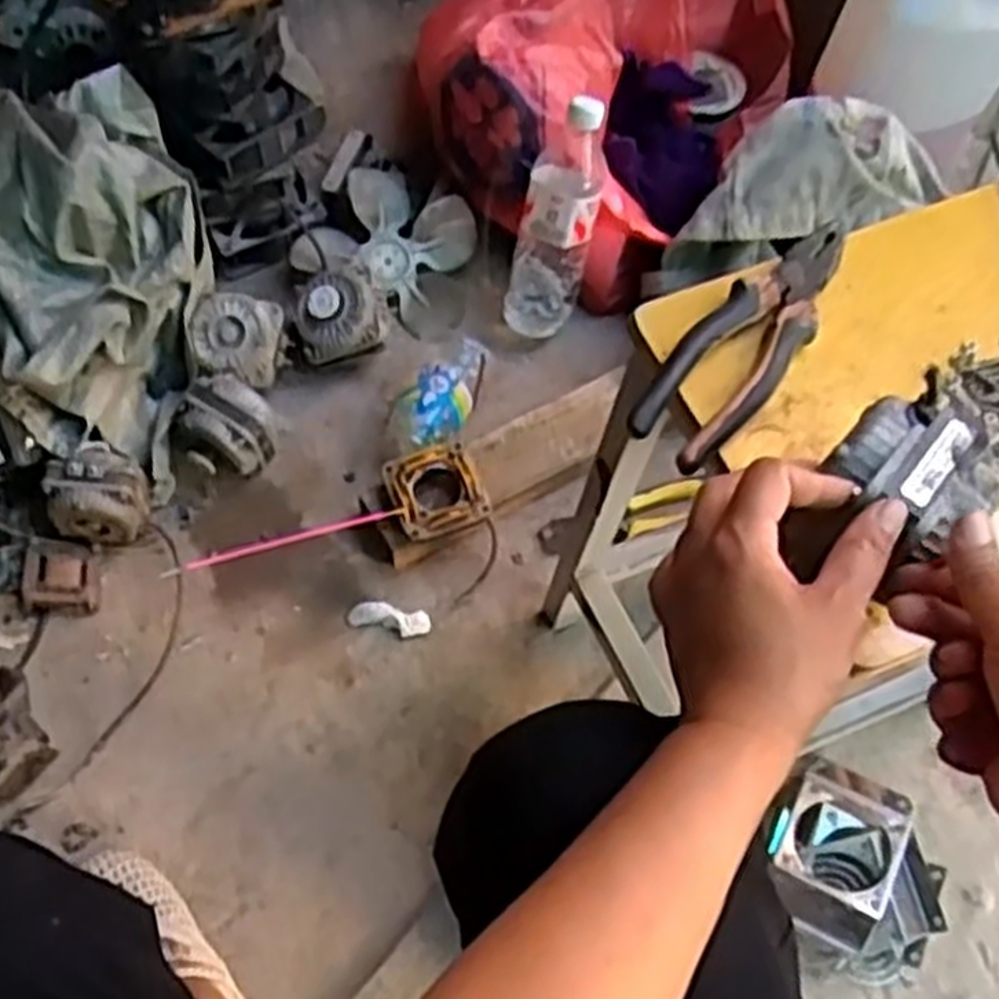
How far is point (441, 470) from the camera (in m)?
0.94
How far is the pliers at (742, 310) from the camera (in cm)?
57.4
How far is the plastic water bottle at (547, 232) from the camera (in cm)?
102.1
